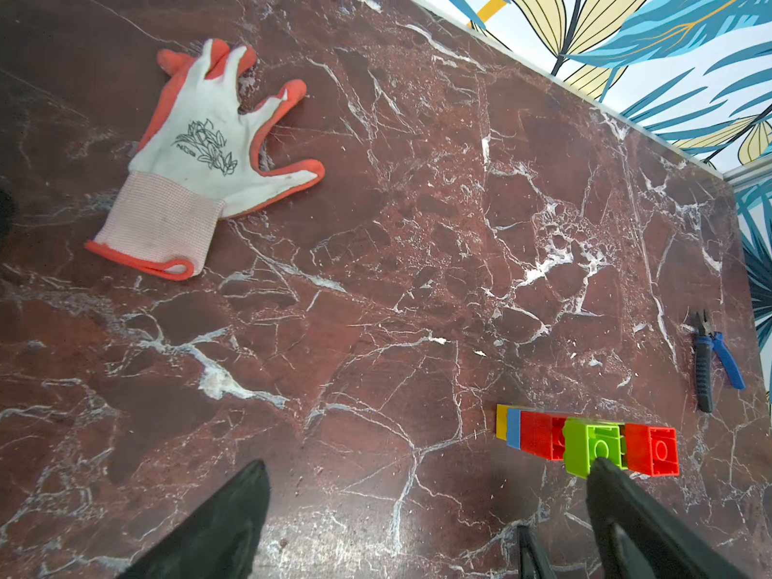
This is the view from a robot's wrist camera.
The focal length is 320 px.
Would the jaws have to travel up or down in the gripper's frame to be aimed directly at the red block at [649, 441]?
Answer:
It's down.
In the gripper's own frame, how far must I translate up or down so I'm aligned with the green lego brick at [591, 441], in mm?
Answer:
Move 108mm down.
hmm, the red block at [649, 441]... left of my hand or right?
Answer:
I'd say right.
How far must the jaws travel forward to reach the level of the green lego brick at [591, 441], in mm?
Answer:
Still 99mm.
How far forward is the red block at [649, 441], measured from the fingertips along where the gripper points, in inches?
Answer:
The red block at [649, 441] is 4.1in ahead.
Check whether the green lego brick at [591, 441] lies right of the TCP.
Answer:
Yes
